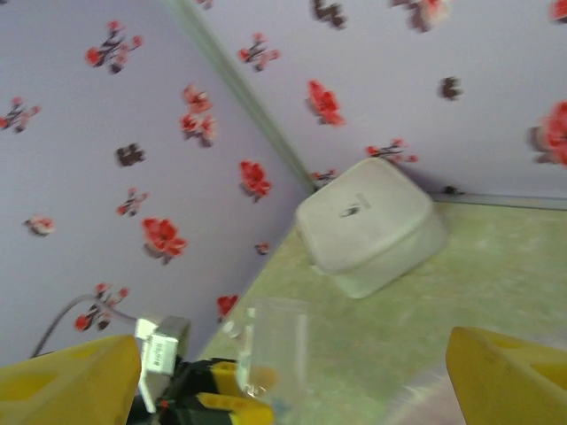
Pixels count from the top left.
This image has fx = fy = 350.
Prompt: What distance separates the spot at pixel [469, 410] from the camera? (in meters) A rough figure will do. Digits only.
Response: 0.09

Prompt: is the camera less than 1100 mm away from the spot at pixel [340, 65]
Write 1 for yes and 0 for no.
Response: 1

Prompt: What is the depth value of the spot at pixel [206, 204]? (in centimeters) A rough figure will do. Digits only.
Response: 83

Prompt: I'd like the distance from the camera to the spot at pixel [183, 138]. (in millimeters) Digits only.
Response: 780

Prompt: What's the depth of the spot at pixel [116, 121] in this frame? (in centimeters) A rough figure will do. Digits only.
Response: 69

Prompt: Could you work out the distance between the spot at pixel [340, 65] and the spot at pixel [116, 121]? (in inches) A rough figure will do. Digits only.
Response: 18

